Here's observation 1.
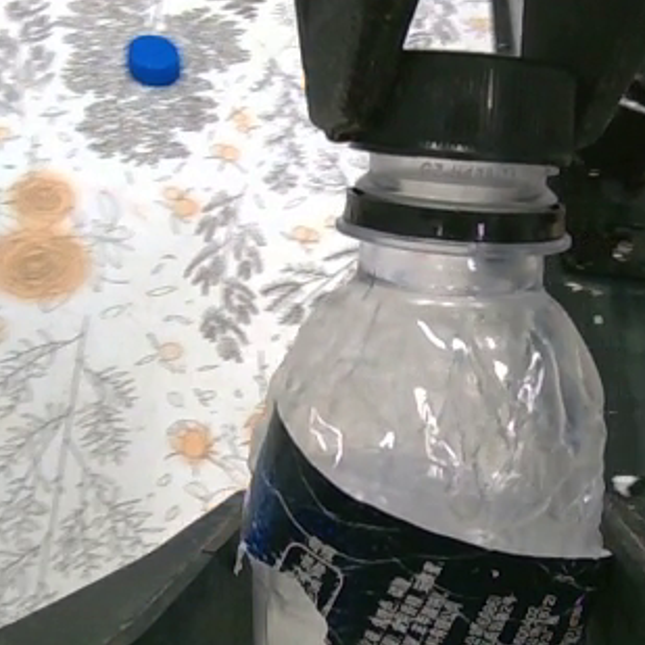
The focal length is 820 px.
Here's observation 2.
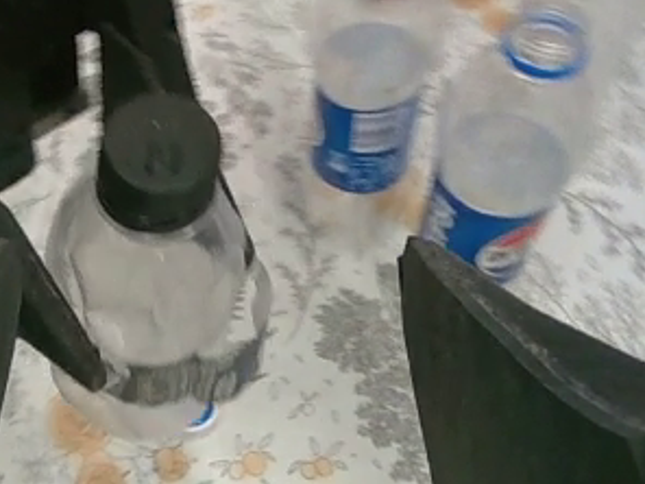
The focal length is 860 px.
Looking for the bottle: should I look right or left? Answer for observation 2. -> left
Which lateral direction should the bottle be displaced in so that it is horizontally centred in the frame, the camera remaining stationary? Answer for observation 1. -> left
